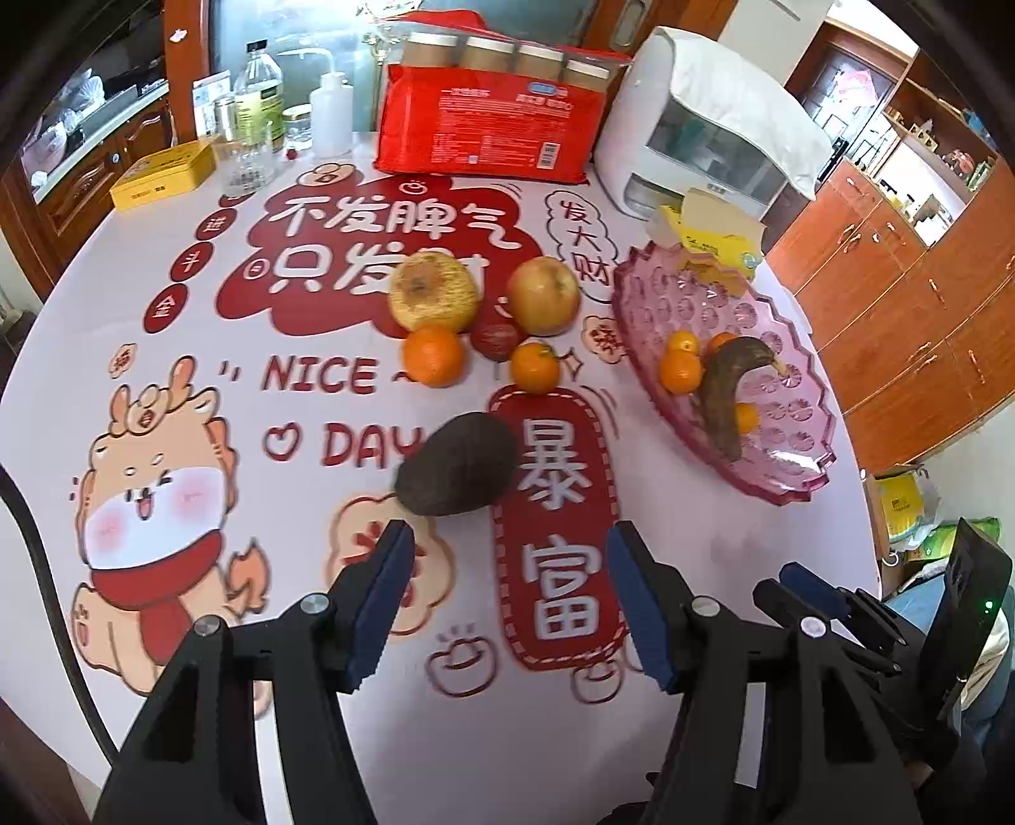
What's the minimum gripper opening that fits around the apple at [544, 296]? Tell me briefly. I'd put it at 2.5 inches.
